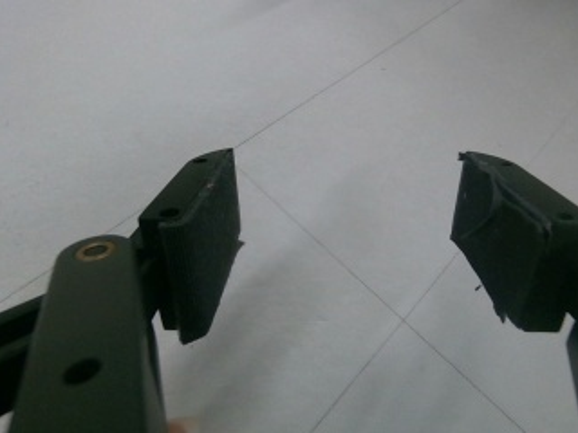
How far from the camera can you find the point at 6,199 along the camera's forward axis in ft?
0.467

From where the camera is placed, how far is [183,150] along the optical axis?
15.9cm

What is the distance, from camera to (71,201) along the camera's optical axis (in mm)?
144

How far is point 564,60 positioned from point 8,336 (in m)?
0.272

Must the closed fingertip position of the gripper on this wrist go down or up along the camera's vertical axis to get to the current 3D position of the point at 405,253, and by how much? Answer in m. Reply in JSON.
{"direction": "down", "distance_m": 0.018}

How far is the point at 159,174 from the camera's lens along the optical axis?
0.152 meters

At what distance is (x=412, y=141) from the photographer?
0.171 meters

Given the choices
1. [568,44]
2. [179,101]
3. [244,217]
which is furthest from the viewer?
[568,44]

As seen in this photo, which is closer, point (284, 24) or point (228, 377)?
point (228, 377)

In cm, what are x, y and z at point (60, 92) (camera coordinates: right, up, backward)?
(-9.3, 5.1, -16.8)

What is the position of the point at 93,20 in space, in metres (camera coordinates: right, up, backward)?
(-0.092, 0.092, -0.192)

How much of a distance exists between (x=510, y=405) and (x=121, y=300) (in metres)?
0.121

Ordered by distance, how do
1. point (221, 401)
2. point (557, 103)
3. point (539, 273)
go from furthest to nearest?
point (557, 103)
point (221, 401)
point (539, 273)

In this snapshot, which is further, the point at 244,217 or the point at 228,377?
the point at 244,217

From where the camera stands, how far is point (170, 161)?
0.156m

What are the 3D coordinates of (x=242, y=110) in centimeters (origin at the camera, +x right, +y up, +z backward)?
(-2.0, 4.6, -17.2)

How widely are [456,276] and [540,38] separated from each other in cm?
17.4

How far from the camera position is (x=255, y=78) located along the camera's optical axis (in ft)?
0.596

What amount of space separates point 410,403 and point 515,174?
7.6 cm

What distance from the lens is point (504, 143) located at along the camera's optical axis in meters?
0.175

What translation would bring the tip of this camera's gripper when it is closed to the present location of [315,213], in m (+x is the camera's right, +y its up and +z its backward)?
(-0.004, -0.004, -0.042)

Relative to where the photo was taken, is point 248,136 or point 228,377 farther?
point 248,136

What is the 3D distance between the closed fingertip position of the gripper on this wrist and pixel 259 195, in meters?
0.051

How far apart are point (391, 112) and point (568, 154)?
8.8 centimetres

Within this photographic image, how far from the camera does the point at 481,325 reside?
0.132m

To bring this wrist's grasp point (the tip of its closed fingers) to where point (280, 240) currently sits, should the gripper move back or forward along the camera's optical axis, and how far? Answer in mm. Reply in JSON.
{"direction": "forward", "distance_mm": 36}

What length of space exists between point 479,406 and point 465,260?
0.051 metres
